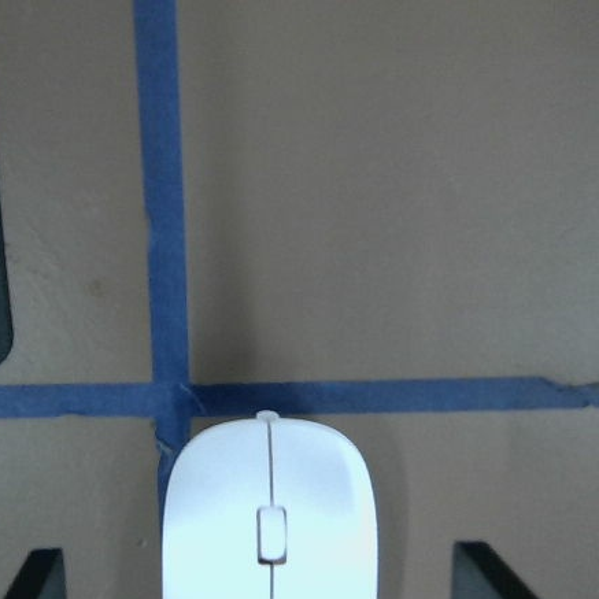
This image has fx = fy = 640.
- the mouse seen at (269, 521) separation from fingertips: 0.4 in.
